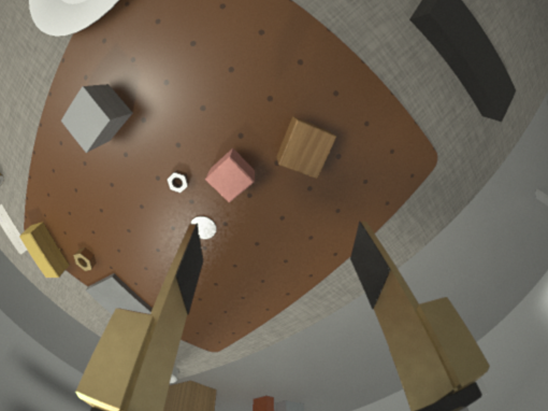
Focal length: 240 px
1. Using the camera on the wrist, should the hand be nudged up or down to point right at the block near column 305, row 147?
up
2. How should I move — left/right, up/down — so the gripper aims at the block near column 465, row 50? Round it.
0.17 m right, 0.13 m up
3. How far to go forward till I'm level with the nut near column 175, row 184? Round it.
about 0.10 m
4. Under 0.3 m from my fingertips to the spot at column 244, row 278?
yes
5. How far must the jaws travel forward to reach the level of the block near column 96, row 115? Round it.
about 0.06 m
